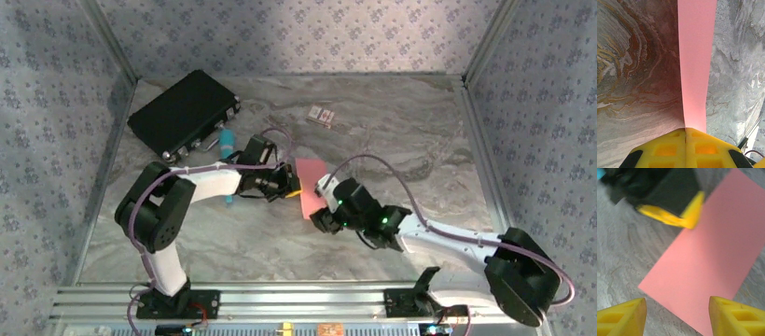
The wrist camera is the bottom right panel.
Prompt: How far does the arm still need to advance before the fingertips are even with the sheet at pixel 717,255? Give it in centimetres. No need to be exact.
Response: 9cm

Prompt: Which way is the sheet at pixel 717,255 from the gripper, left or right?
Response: right

